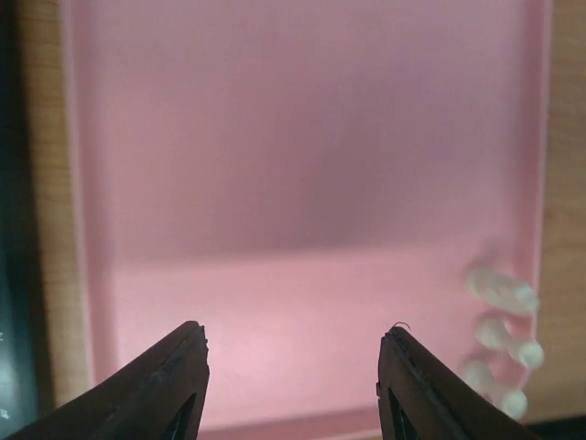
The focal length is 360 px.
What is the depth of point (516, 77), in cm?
19.0
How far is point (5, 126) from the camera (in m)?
0.135
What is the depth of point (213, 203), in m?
0.164
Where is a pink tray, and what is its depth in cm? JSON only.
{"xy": [274, 165], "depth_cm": 16.8}
